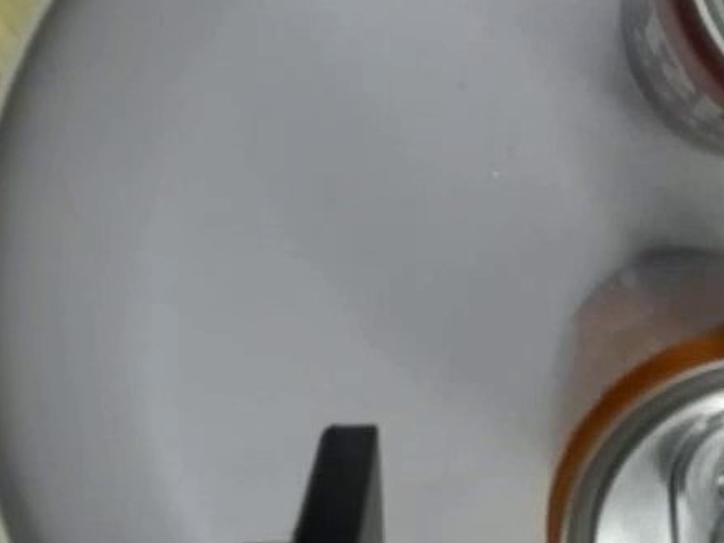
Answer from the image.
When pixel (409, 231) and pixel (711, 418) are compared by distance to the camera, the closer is pixel (711, 418).
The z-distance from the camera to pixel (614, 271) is 25.2 centimeters.
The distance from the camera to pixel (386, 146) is 25.7 centimeters.
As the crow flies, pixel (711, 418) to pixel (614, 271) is 10.1 centimeters.
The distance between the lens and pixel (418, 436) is 26.4 centimeters.
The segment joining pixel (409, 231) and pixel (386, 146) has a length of 1.9 centimeters.
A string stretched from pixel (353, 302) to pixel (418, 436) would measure 3.3 centimeters.
